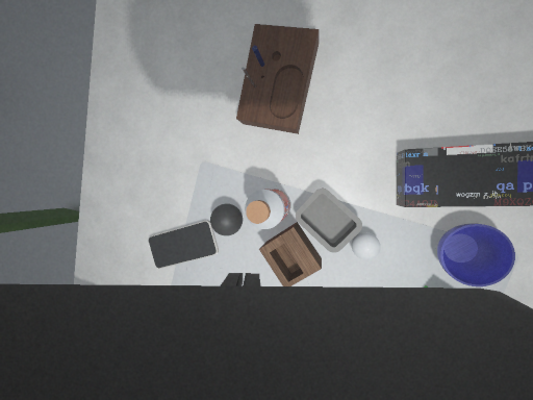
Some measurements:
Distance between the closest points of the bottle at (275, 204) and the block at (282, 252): 0.7 inches
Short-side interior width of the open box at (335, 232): 2.1 inches
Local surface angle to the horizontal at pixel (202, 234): 0 deg
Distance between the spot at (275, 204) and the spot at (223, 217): 4.2 inches
